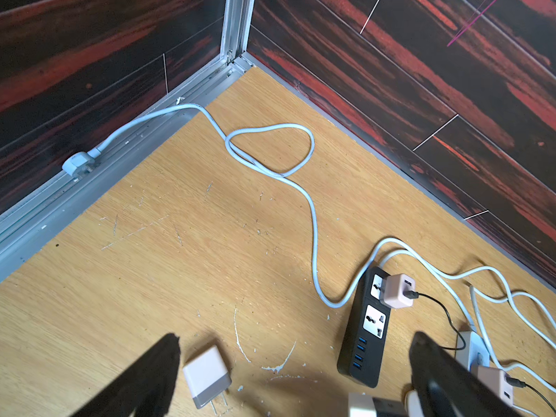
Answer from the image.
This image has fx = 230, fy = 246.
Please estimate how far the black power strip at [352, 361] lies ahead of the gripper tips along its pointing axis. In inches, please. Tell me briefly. Roughly 5.3 inches.
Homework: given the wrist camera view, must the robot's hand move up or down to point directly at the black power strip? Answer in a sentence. The gripper should go down.
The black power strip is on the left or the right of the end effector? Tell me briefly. Should be right.
